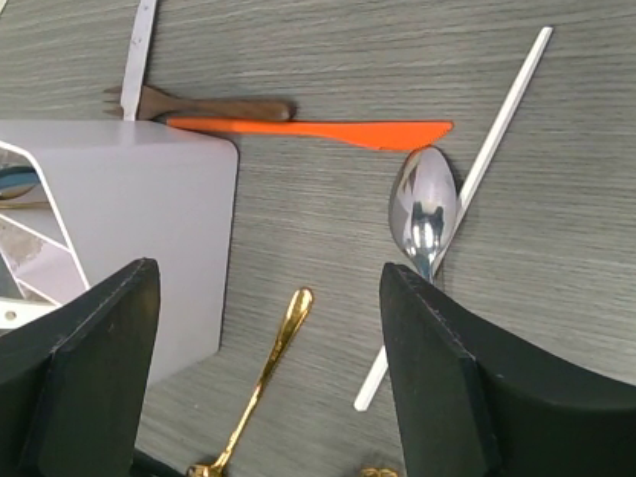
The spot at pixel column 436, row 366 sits 99 mm from the camera.
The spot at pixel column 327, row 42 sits 306 mm from the camera.
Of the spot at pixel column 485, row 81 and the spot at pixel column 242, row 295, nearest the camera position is the spot at pixel column 485, row 81.
